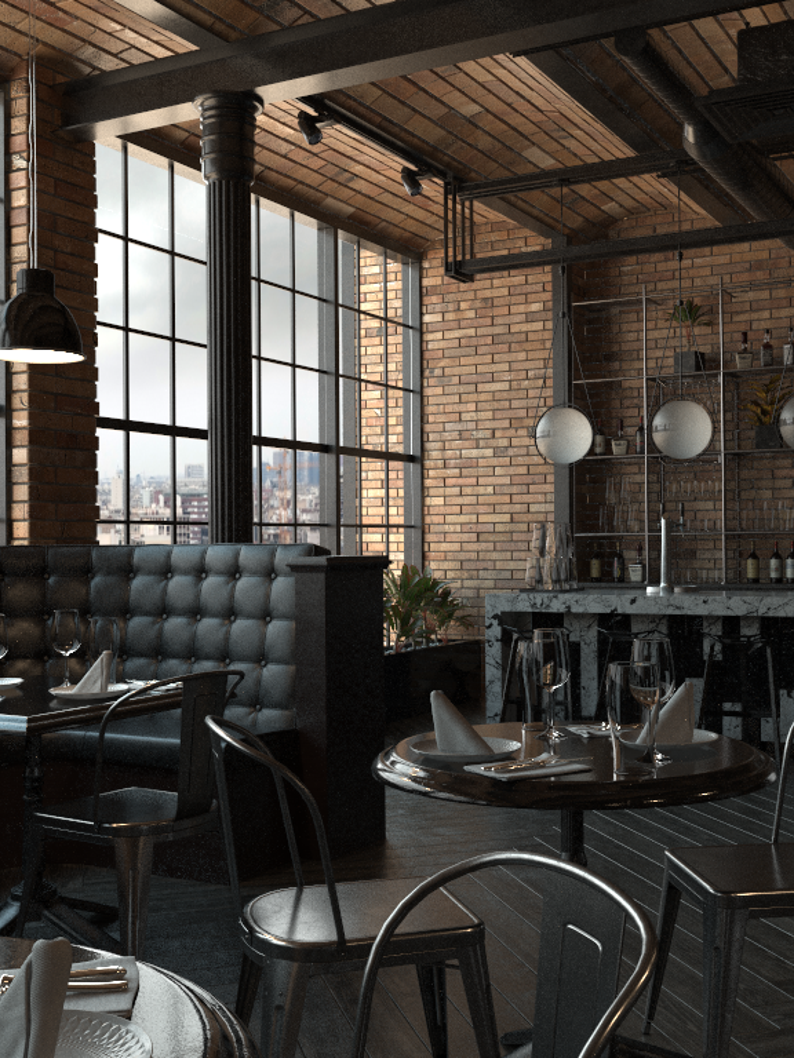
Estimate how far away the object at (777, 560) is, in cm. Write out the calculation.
Edges: (776, 541), (776, 583)
Actual size ≈ 30.1 cm
Apparent size = 583 − 541 = 42 px
Focal length ≈ 1220 px
Distance = focal length × actual size ÷ apparent size = 1220 × 30.1 ÷ 42 = 874.3 cm
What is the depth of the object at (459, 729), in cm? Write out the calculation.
Edges: (433, 722), (520, 744)
Actual size ≈ 18.9 cm
Apparent size = √((520 − 433)² + (744 − 722)²) = 90 px
Distance = focal length × actual size ÷ apparent size = 1220 × 18.9 ÷ 90 = 256.2 cm
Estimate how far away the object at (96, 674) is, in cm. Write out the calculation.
Edges: (49, 692), (116, 663)
Actual size ≈ 21.7 cm
Apparent size = √((116 − 49)² + (692 − 663)²) = 73 px
Distance = focal length × actual size ÷ apparent size = 1220 × 21.7 ÷ 73 = 362.7 cm
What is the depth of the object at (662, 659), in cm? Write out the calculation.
Edges: (649, 633), (659, 766)
Actual size ≈ 27.1 cm
Apparent size = √((659 − 649)² + (766 − 633)²) = 133 px
Distance = focal length × actual size ÷ apparent size = 1220 × 27.1 ÷ 133 = 248.6 cm
